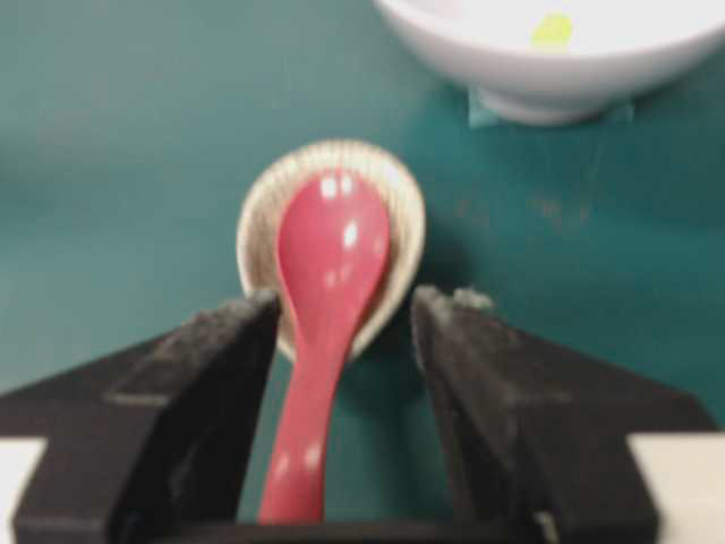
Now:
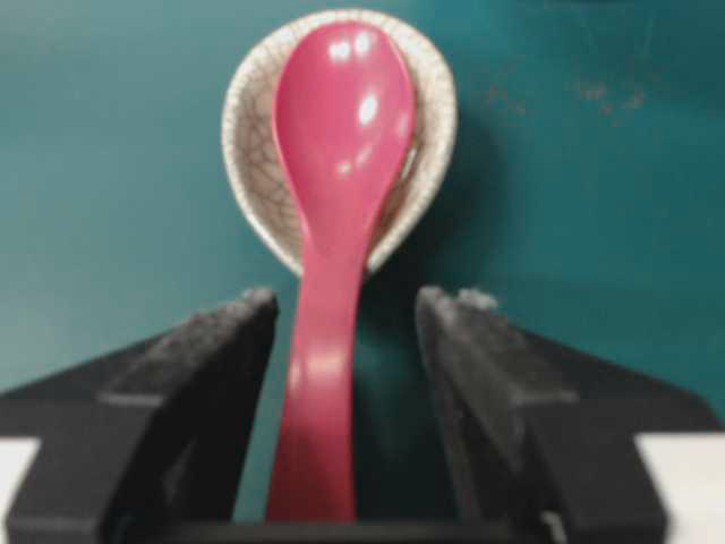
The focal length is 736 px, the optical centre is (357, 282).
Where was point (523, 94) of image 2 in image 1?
[489, 209]
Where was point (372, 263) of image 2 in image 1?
[353, 349]
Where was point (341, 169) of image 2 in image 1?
[328, 279]
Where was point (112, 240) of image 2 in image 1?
[144, 332]
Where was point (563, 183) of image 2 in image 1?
[519, 284]
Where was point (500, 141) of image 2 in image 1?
[467, 248]
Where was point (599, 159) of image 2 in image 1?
[551, 264]
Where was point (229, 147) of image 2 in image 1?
[240, 258]
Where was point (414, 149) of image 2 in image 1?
[390, 260]
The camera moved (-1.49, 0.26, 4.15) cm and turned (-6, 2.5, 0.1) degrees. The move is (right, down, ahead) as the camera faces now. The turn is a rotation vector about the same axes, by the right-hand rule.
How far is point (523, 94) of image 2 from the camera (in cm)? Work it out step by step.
Same point in image 1: (489, 209)
Lens distortion: small
Without the rotation = (489, 209) rotated by (6, -2.5, -0.1) degrees = (458, 131)
Parallax in x = 458 - 523 = -65 px
Pixels from centre = 458 - 357 = 101 px
Depth = (focal length × move right - pixels from centre × move ahead) / parallax = (736 × (-1.49) - 101 × 4.15) / (-65) = (-1096.64 - 419.15) / (-65) = -1515.79 / (-65) = 23.3 cm
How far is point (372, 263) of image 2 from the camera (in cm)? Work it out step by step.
Same point in image 1: (353, 349)
Lens distortion: small
Without the rotation = (353, 349) rotated by (6, -2.5, -0.1) degrees = (321, 272)
Parallax in x = 321 - 372 = -51 px
Pixels from centre = 321 - 357 = -36 px
Depth = (focal length × move right - pixels from centre × move ahead) / parallax = (736 × (-1.49) - (-36) × 4.15) / (-51) = (-1096.64 - (-149.4)) / (-51) = -947.24 / (-51) = 18.6 cm
